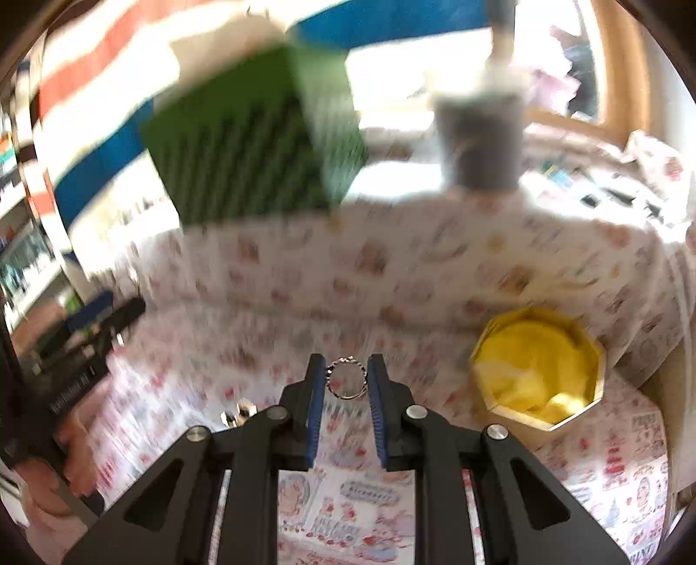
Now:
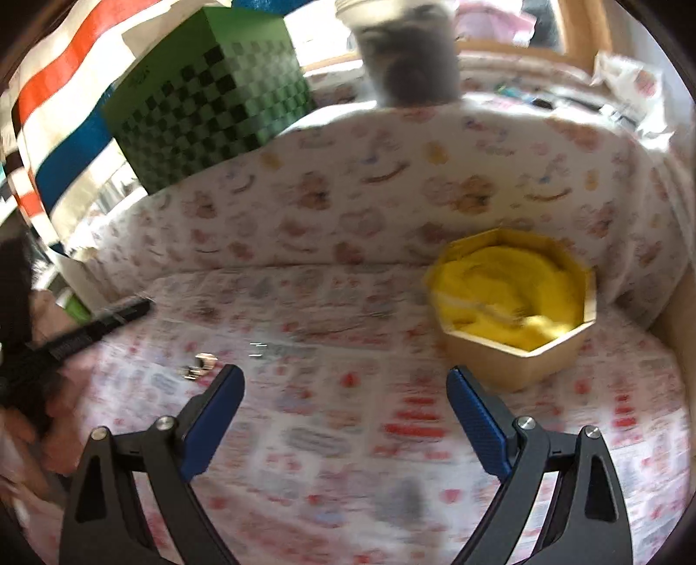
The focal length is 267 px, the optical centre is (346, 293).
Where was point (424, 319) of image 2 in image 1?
[462, 385]
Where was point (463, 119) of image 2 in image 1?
[525, 219]
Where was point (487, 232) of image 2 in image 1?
[521, 310]
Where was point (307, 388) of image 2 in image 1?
[359, 446]
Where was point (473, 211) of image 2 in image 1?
[513, 291]
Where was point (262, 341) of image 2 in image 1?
hidden
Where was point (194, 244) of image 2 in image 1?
[229, 284]
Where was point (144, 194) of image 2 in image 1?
[177, 225]
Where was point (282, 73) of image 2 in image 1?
[347, 125]
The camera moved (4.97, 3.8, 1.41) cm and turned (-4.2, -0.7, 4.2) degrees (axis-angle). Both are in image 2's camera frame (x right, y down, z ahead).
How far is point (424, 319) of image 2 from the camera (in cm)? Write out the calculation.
Match in image 1: (462, 385)
Lens distortion: too large to triangulate
Depth by eye ~ 20.2 cm
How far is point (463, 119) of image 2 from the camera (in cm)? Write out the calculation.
Match in image 1: (525, 219)
Lens distortion: too large to triangulate
Depth by eye ~ 13.5 cm
